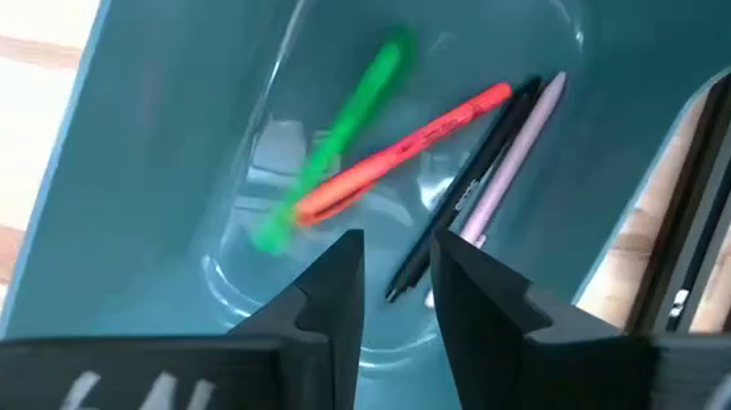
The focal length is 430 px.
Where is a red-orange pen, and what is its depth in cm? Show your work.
Position in the image: (408, 152)
Endpoints: (296, 219), (509, 85)
Size in the image = sqrt((509 - 296)^2 + (219 - 85)^2) = 252 px
Real size: about 13.7 cm
Distance from the camera = focal length * real size / size in the image = 430 * 13.7 / 252 = 23.4 cm
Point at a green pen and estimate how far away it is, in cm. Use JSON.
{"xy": [342, 145], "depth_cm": 23.8}
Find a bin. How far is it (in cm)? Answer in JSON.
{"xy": [169, 133], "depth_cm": 17.2}
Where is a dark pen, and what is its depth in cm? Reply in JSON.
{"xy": [467, 178], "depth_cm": 23.6}
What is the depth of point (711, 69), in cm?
15.7
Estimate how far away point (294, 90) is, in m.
0.236
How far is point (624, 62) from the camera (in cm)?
20.7
